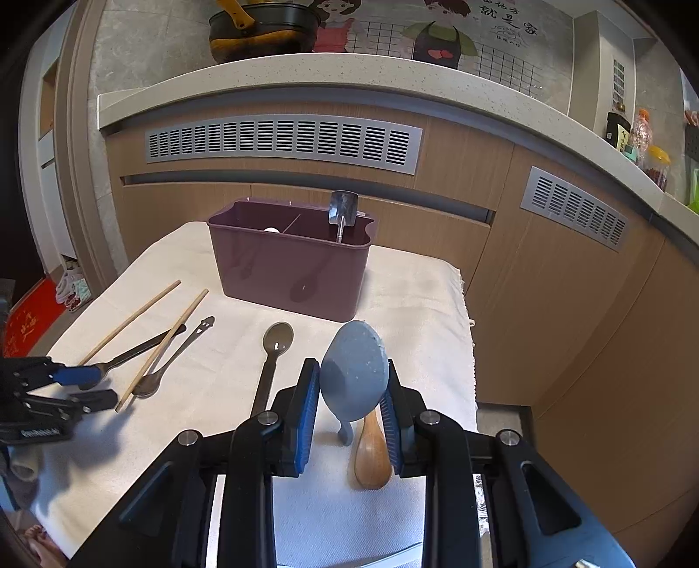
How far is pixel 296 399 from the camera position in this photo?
0.085 meters

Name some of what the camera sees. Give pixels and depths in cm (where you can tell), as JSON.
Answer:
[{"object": "grey spoon", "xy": [356, 372]}, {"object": "wooden spoon", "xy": [371, 455], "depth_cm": 18.6}, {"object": "metal utensil", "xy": [343, 210], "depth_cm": 29.9}]

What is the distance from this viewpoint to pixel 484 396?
67.0 cm

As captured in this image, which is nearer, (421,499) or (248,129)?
(421,499)

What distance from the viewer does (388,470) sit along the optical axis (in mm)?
173

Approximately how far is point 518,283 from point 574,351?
0.314 m

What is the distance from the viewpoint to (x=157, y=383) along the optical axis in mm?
211

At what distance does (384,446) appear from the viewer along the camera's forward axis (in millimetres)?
194

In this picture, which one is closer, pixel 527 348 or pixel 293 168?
pixel 293 168

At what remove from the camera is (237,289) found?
31.4cm

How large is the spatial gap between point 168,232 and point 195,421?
1.764 feet

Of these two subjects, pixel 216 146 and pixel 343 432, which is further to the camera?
pixel 216 146

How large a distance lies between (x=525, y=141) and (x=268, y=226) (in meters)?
0.414

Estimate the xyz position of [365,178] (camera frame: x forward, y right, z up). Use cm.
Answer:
(40.5, 2.8, 19.1)

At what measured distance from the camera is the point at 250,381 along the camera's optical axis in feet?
0.776

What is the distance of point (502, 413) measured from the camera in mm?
746

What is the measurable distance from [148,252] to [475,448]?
1.771 feet

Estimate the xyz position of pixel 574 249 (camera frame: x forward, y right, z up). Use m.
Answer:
(0.376, 0.435, 0.090)
